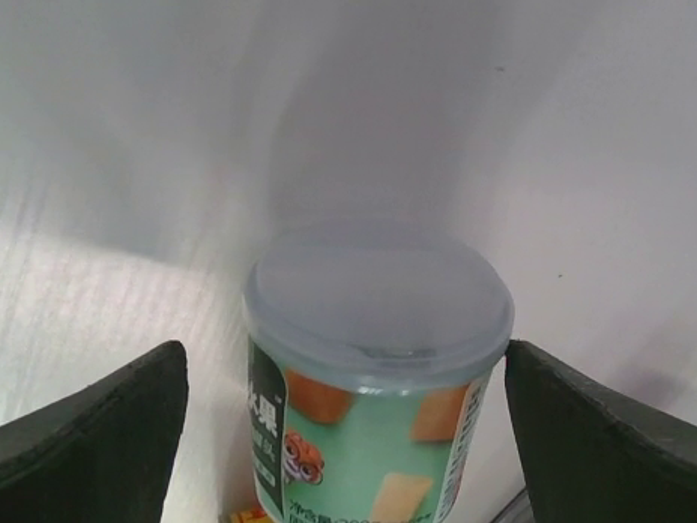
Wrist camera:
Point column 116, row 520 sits 103 millimetres from the camera.
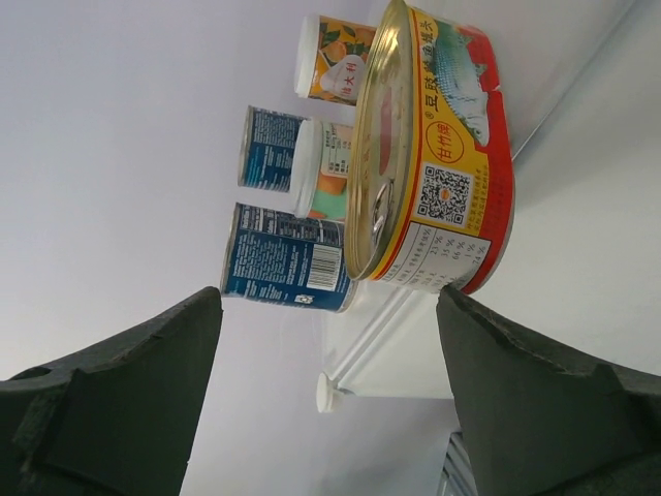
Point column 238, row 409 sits 625 millimetres from the camera.
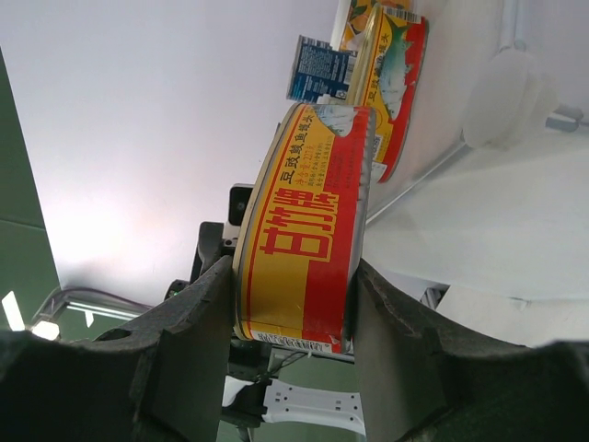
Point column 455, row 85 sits 189 millimetres from the camera.
